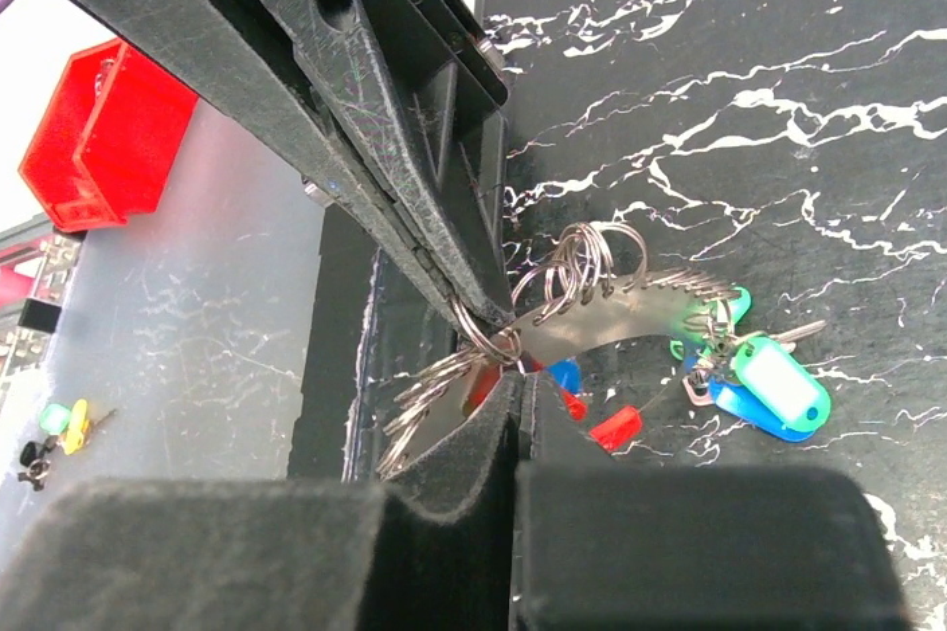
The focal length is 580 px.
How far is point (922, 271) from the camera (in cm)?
25.2
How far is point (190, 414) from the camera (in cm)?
44.5
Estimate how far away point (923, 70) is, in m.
0.28
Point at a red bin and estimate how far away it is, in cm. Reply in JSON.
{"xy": [100, 134], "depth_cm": 52.5}
